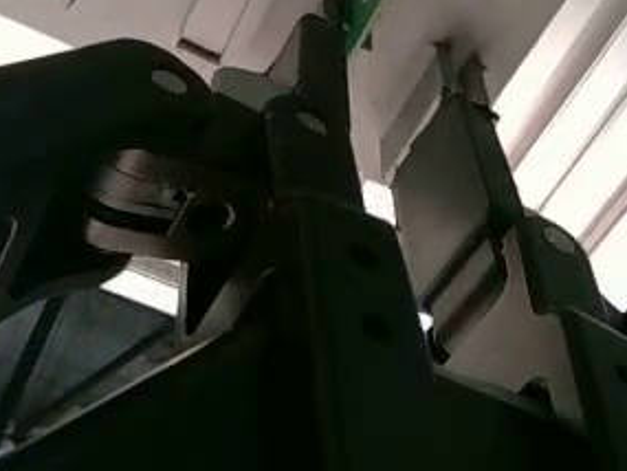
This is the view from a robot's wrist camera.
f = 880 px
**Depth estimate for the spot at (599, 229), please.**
Approx. 11.3 inches.

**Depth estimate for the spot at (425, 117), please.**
Approx. 9.1 inches.

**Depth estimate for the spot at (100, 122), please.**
Approx. 3.9 inches.

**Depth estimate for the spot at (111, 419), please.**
Approx. 2.9 inches.

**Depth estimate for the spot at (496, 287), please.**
Approx. 4.8 inches.

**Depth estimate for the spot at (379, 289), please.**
Approx. 3.5 inches.

